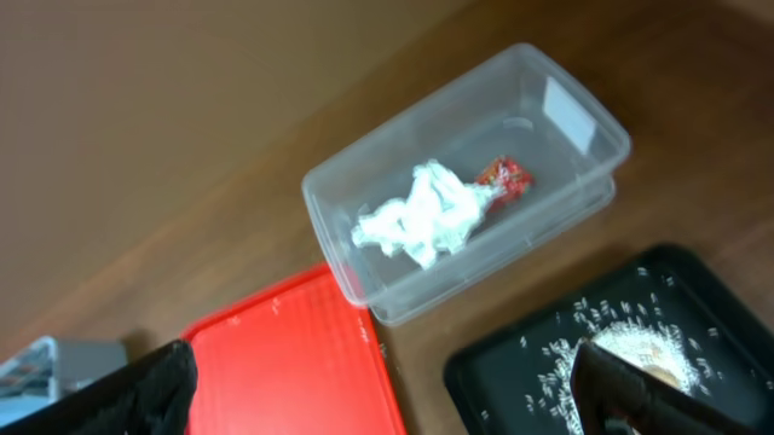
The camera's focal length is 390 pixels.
Where do I need to move, side to side and up and down, to be pointing at the black tray at x=492, y=369?
116 mm to the right and 252 mm down
what is distance of the white tissue at x=423, y=225 to the camera
470 mm
Compute the distance along the gripper's forward axis from the finger tips to the red wrapper at x=503, y=174.
392 mm
Give me the depth of the black tray at x=492, y=369.
419 mm
